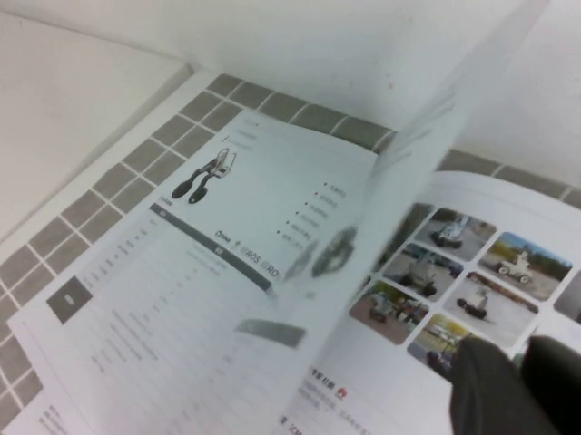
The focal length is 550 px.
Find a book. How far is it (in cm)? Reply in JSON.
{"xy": [295, 287], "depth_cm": 37.2}
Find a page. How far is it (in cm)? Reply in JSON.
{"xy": [481, 262], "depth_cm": 33.2}
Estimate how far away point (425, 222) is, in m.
0.36
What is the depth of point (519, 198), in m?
0.35
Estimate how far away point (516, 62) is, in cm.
29.4
